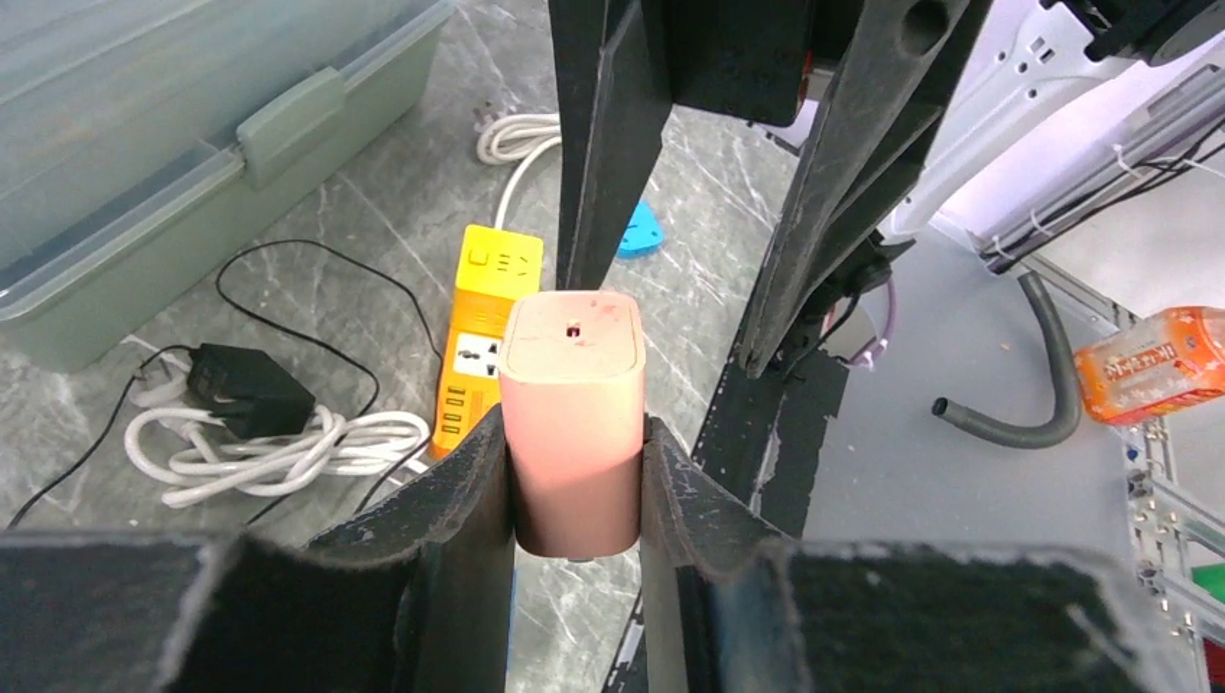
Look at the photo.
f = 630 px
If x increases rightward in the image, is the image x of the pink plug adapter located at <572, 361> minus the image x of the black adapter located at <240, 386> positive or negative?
positive
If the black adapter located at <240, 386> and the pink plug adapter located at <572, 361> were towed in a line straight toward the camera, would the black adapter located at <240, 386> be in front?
no
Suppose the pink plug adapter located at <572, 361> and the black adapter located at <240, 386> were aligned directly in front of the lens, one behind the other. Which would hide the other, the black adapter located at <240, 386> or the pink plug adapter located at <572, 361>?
the pink plug adapter
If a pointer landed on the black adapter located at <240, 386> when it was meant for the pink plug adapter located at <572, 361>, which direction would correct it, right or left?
right
